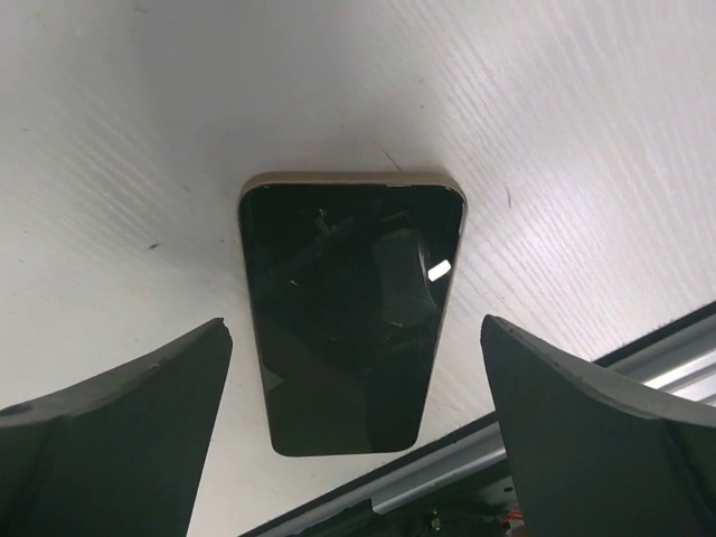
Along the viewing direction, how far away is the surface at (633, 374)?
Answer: about 22.3 cm
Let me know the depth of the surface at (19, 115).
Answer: about 12.5 cm
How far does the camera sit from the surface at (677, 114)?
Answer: about 14.2 cm
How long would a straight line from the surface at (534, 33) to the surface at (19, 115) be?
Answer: about 15.1 cm
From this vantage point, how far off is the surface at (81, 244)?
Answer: about 15.2 cm
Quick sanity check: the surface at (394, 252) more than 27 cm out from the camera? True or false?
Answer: false
